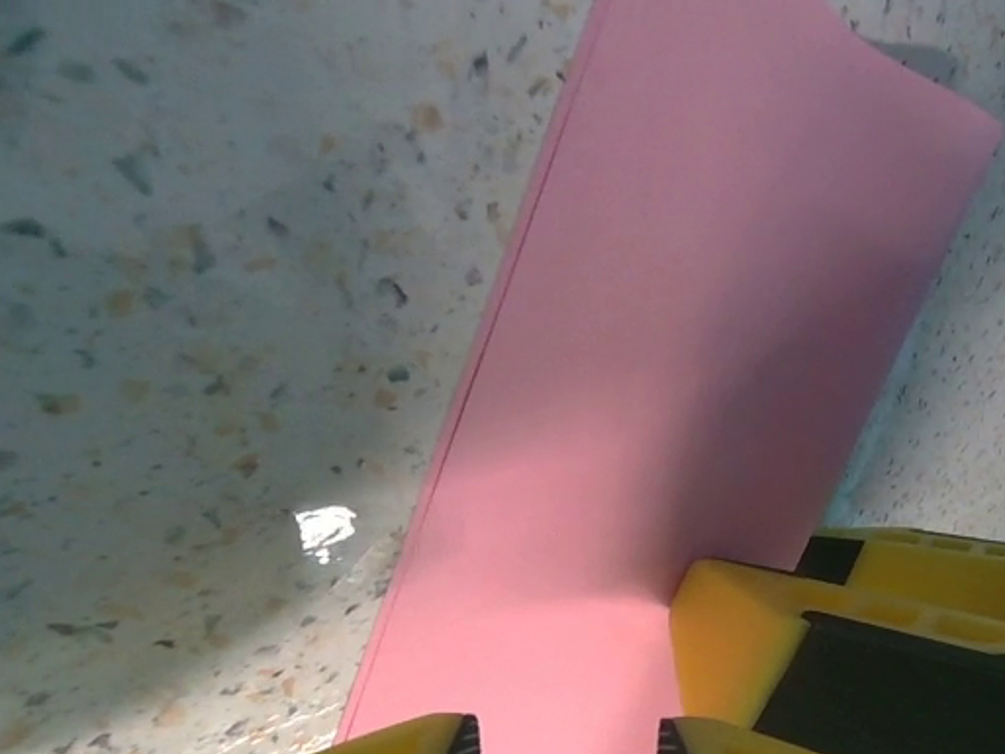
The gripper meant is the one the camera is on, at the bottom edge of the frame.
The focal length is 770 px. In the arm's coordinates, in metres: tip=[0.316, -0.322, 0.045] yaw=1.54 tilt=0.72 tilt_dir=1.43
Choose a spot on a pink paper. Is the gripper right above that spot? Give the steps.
Pink paper: at (751, 187)
Spot straight below the gripper: (423, 608)
Offset right in the picture ≈ 0.066 m
Offset up in the picture ≈ 0.053 m
Picture right, in the arm's axes = (cos(yaw), sin(yaw)) = (cos(1.54), sin(1.54)) = (0.031, 1.000)
Picture up, in the arm's axes = (-sin(yaw), cos(yaw)) = (-1.000, 0.031)
Move = offset right · picture right + offset up · picture up = 0.066 · (0.031, 1.000) + 0.053 · (-1.000, 0.031) = (-0.051, 0.068) m
Target = tip + move = (0.316, -0.322) + (-0.051, 0.068) = (0.265, -0.254) m
Distance to move = √((-0.051)² + 0.068²) = 0.085 m
Lined up (within 0.02 m)? 0.085 ≥ 0.02, so no
